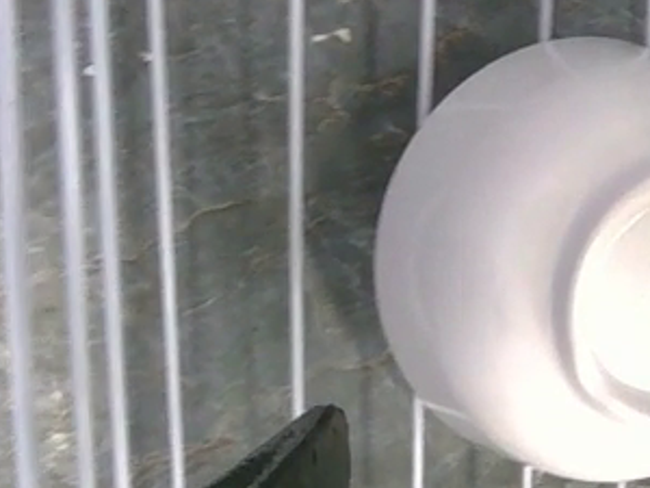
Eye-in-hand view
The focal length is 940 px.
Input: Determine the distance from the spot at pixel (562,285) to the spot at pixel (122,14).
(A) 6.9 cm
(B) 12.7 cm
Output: B
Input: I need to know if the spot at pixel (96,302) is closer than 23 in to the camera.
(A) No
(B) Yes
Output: B
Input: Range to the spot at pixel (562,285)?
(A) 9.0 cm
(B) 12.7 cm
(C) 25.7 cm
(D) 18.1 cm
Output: D
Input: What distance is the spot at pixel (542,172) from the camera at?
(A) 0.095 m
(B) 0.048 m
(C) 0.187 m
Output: C
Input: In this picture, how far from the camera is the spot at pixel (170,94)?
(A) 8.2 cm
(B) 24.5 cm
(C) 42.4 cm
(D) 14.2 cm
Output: B
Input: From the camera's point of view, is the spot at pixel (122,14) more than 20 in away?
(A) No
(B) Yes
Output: A
